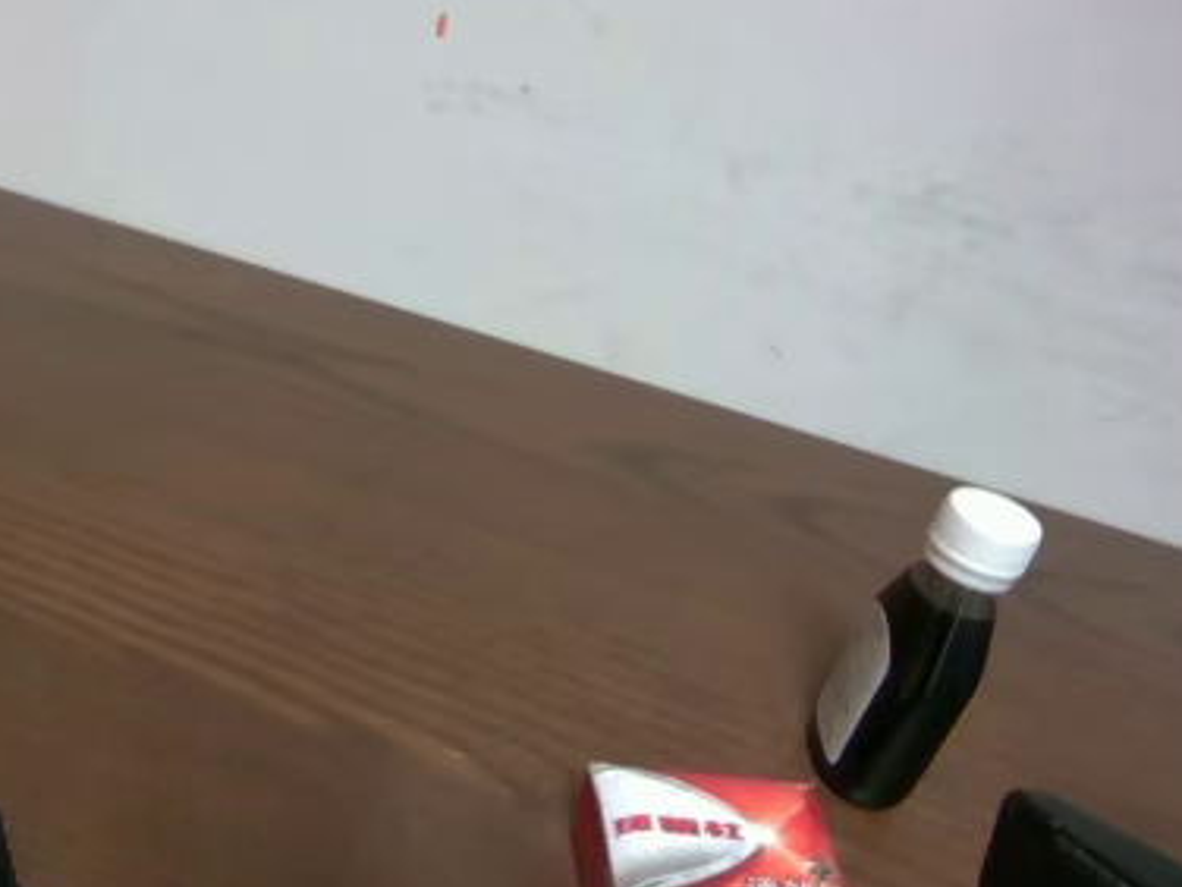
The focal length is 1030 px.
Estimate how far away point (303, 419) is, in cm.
49.9
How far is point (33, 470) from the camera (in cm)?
42.0
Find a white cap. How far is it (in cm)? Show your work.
Position in the image: (982, 533)
Opposite edges: (961, 584), (1003, 499)
Apparent size = sqrt((1003 - 961)**2 + (584 - 499)**2) = 95 px
True size ~ 2.9 cm
Distance = focal length * true size / apparent size = 1030 * 2.9 / 95 = 31.4 cm
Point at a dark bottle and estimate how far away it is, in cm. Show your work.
Position in the image: (913, 662)
Opposite edges: (835, 790), (1015, 501)
Apparent size = sqrt((1015 - 835)**2 + (790 - 501)**2) = 340 px
True size ~ 11.5 cm
Distance = focal length * true size / apparent size = 1030 * 11.5 / 340 = 34.8 cm
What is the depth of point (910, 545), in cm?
51.2
